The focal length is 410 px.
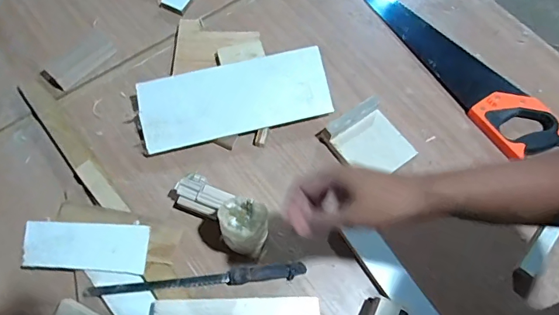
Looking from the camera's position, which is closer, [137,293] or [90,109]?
[137,293]

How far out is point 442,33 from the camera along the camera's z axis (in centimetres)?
80.5

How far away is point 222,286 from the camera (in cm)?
59.3

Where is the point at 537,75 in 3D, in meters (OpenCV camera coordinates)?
(0.476, -0.152, 0.765)

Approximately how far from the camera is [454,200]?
15.01 inches

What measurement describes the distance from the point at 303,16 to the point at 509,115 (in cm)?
41.5

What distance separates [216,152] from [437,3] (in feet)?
1.77

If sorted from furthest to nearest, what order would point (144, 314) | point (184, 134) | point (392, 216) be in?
1. point (184, 134)
2. point (144, 314)
3. point (392, 216)

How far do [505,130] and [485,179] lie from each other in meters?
0.40

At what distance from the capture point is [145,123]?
2.198ft

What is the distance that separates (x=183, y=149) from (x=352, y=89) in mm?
313

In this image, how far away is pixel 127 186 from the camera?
652 mm

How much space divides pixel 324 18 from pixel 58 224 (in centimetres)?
58.7

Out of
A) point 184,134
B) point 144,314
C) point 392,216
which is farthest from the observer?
point 184,134

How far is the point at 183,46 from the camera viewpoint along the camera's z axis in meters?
0.74

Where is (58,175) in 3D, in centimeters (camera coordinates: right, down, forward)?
(-34.8, 2.8, 65.1)

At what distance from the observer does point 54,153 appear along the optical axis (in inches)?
26.26

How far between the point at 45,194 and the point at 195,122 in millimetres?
253

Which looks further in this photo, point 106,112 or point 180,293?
point 106,112

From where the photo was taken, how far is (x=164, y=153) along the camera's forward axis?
675mm

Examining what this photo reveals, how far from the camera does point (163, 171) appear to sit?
0.67m

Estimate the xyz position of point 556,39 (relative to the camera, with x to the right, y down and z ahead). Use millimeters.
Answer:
(1233, -525, 1844)

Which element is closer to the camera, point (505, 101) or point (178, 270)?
point (178, 270)
